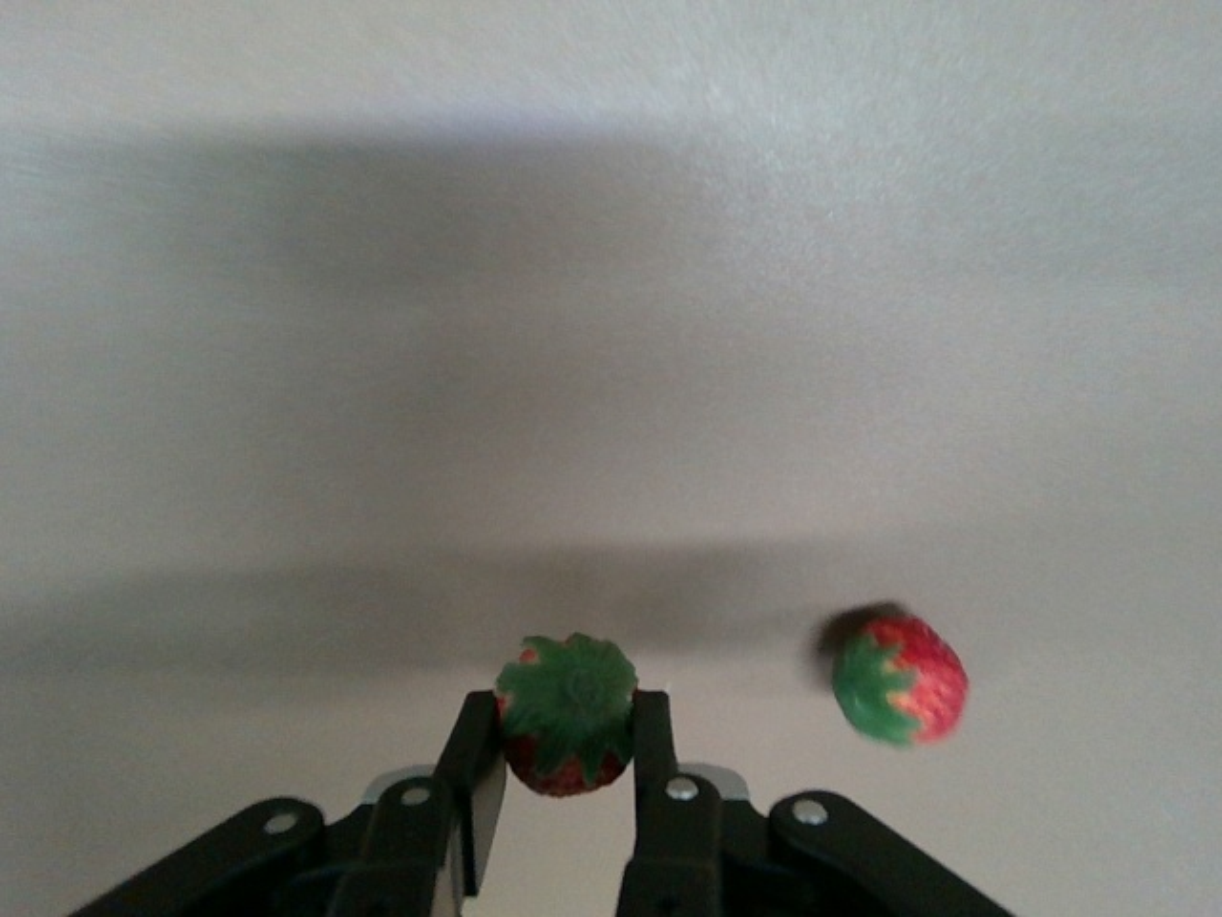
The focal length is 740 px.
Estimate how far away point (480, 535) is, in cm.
18.6
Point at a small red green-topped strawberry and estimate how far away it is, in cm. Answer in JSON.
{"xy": [566, 692], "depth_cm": 14.2}
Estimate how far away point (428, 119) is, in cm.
15.0
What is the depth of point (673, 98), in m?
0.150
